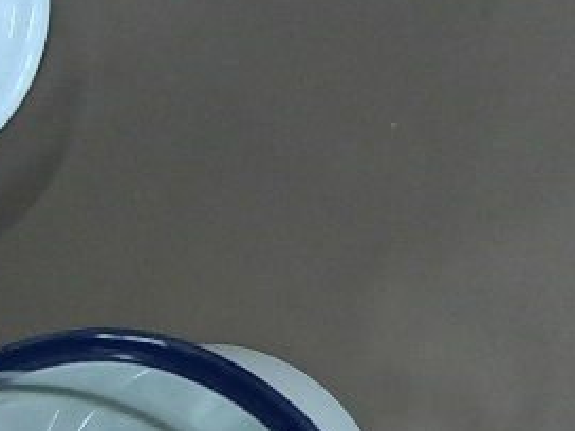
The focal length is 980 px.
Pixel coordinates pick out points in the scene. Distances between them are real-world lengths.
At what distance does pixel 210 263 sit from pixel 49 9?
0.294 ft

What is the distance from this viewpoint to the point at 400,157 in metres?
0.28

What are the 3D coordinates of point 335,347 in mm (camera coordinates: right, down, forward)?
(13, 37, 273)

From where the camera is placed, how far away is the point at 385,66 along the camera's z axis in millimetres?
278

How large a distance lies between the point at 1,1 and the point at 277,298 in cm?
11.6

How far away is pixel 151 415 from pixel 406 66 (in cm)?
13.2

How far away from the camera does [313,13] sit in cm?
28.3

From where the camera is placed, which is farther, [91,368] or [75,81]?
[75,81]

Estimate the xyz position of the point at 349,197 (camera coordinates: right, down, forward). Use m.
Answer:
(0.018, -0.005, 0.276)

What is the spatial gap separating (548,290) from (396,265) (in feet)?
0.14

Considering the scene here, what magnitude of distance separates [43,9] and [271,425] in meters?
0.16

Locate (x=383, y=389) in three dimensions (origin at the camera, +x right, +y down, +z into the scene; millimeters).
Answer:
(26, 48, 270)

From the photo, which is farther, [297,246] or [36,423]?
[297,246]

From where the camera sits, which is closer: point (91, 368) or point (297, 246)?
point (91, 368)

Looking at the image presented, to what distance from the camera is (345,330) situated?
27.3cm

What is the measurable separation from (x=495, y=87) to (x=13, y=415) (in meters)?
0.15

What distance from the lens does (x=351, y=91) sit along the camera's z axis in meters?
0.28

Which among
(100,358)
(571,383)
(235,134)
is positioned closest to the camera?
(100,358)

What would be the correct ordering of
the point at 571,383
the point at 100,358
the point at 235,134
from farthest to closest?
the point at 235,134 > the point at 571,383 > the point at 100,358

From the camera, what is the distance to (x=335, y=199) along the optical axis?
277mm

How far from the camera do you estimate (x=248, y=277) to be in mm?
278

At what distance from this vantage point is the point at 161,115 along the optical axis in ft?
0.94

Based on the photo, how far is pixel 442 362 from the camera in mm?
268
